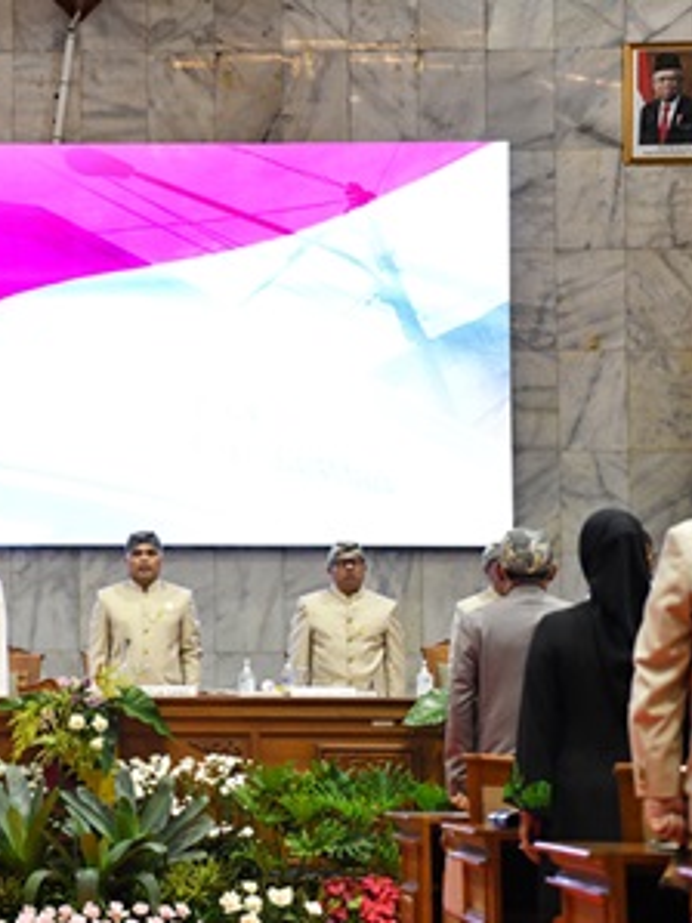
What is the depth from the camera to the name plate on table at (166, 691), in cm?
1140.6
